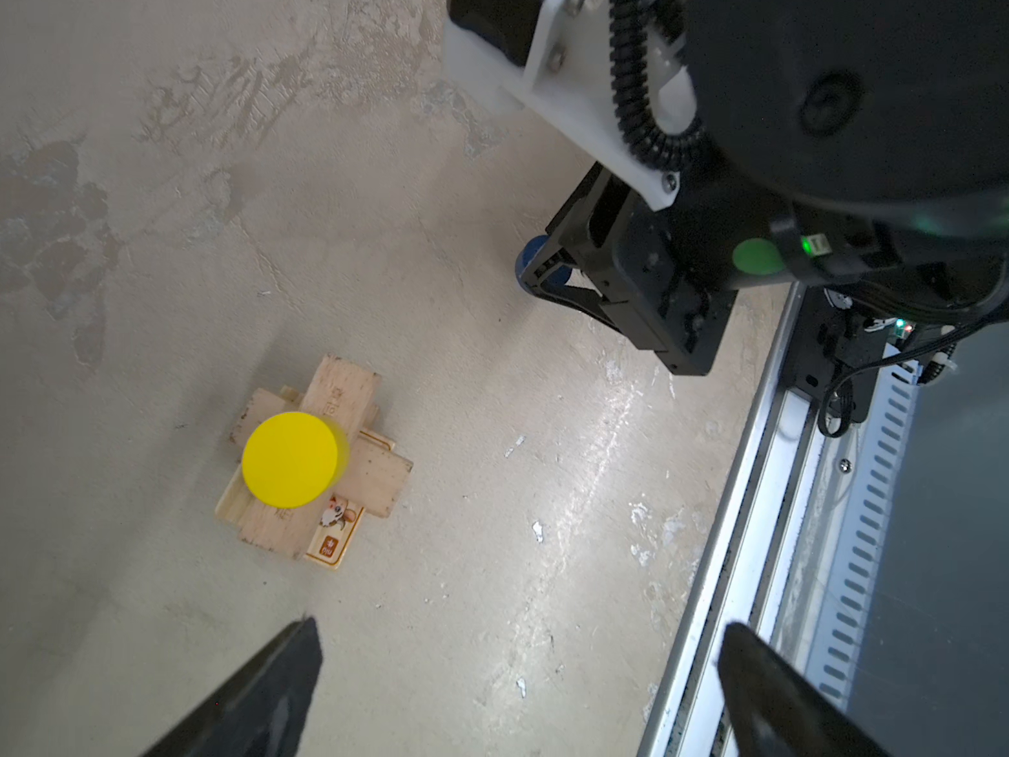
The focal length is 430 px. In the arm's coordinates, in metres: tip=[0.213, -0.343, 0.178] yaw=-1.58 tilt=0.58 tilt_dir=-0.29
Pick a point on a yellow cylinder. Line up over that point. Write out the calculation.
Yellow cylinder: pixel (291, 458)
Going straight down, the gripper lands at: (462, 474)
Offset right in the picture ≈ -0.064 m
Offset up in the picture ≈ 0.023 m
Picture right, in the arm's axes = (cos(yaw), sin(yaw)) = (cos(-1.58), sin(-1.58)) = (-0.009, -1.000)
Picture up, in the arm's axes = (-sin(yaw), cos(yaw)) = (1.000, -0.009)
Move = offset right × picture right + offset up × picture up = -0.064 × (-0.009, -1.000) + 0.023 × (1.000, -0.009) = (0.024, 0.064) m
New position = tip + move = (0.213, -0.343) + (0.024, 0.064) = (0.237, -0.279) m
Length of the move = √(0.024² + 0.064²) = 0.068 m
Lined up already (within 0.02 m)? 0.068 ≥ 0.02, so no
